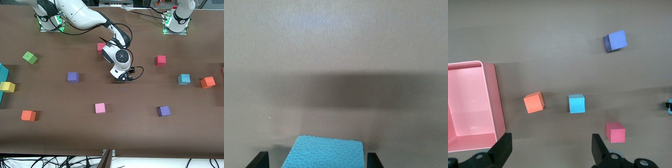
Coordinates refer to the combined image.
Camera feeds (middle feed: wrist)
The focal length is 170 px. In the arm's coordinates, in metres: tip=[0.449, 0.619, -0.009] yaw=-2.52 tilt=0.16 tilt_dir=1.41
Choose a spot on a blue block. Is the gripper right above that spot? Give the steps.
Blue block: at (323, 166)
Spot straight below the gripper: (319, 155)
Error right in the image ≈ 0.009 m
Error up in the image ≈ 0.017 m (as if seen from straight overhead; perspective puts the point's pixel below the landing spot)
Image right, in the arm's axes = (cos(yaw), sin(yaw)) = (cos(-2.52), sin(-2.52)) = (-0.813, -0.582)
Image up, in the arm's axes = (-sin(yaw), cos(yaw)) = (0.582, -0.813)
Move = error right × image right + error up × image up = 0.009 × (-0.813, -0.582) + 0.017 × (0.582, -0.813) = (0.003, -0.019) m
Target = tip + move = (0.449, 0.619) + (0.003, -0.019) = (0.452, 0.600) m
Length of the move = √(0.003² + (-0.019)²) = 0.019 m
Lined up (within 0.02 m)? 0.019 < 0.02, so yes
